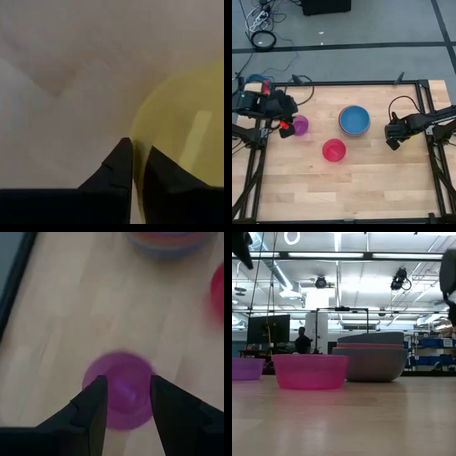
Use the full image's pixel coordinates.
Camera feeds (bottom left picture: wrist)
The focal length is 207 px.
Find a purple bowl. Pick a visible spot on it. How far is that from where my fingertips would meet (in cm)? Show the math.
Where the fingertips would meet: at (131, 385), depth ~ 11.0 cm
Purple bowl: at (120, 391), depth ~ 36.1 cm
Forward = object depth - fingertip depth = 36.1 - 11.0 = 25.1 cm
Right of the fingertips ~ 0.4 cm
Down from the fingertips ~ 5.5 cm
Distance = sqrt(forward**2 + right**2 + down**2) = sqrt(25.1**2 + 0.4**2 + 5.5**2) = 25.7 cm
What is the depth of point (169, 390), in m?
0.085
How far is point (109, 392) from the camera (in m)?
0.364
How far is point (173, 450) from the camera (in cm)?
7.9
